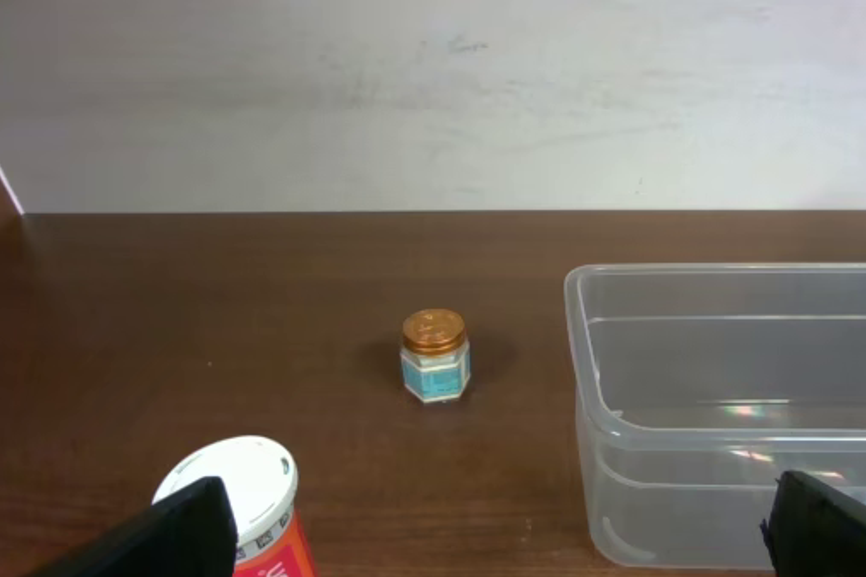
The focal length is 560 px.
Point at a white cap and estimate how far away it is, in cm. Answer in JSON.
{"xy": [250, 460], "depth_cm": 16.3}
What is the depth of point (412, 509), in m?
0.29
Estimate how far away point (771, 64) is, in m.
0.54
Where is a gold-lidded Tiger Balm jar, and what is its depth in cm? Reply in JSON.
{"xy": [434, 357], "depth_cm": 34.0}
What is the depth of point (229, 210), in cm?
62.1
